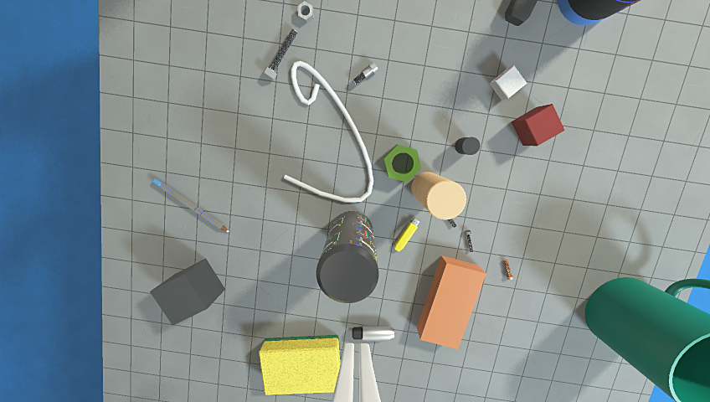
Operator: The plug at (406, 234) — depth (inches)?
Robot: It's roughly 14.7 in from the lens.
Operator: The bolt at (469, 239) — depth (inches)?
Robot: It's roughly 14.8 in from the lens.
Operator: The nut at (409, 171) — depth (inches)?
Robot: It's roughly 13.8 in from the lens.
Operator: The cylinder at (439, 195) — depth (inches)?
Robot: It's roughly 11.2 in from the lens.
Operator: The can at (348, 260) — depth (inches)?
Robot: It's roughly 9.8 in from the lens.
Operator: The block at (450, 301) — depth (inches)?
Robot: It's roughly 14.6 in from the lens.
